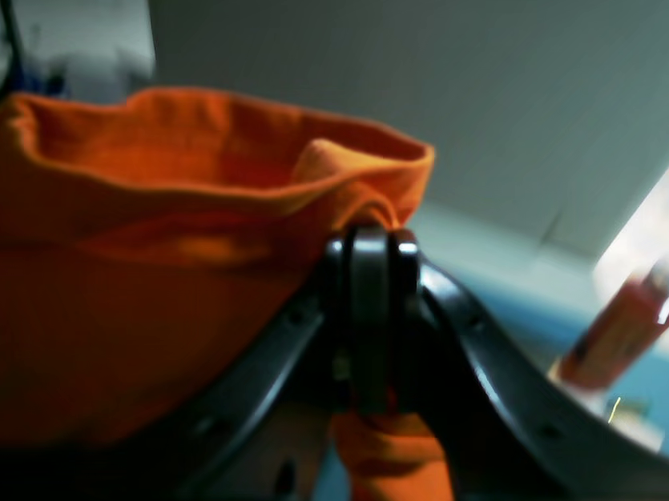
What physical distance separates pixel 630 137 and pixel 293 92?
1.500ft

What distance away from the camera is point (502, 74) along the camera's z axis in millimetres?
538

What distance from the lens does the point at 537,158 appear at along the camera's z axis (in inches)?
23.34

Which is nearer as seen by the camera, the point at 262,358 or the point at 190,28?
the point at 262,358

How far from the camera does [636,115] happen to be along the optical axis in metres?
0.515

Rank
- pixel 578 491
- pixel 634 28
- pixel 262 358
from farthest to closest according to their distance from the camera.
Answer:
pixel 634 28
pixel 262 358
pixel 578 491

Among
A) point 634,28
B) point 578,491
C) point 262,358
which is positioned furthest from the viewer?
point 634,28

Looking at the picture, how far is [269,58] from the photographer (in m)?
0.617

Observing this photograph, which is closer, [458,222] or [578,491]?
[578,491]

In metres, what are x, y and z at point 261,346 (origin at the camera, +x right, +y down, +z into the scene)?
(-0.012, 0.016, 0.076)

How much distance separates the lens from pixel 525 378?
6.2 cm

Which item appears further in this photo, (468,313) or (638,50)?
(638,50)

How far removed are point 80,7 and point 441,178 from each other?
2.651 ft

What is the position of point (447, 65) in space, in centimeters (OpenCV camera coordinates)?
(14.5, -23.6, 55.3)

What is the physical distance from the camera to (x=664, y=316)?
1.318 feet

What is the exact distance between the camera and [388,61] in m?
0.573

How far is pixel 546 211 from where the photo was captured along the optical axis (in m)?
0.638

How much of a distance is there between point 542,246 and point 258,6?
20.67 inches

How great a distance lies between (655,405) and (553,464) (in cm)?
57.8

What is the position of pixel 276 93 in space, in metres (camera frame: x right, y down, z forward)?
(-0.080, -0.223, 0.645)

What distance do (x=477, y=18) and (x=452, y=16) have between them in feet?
0.096

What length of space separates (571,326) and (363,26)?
470 mm

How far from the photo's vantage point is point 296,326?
0.081 meters
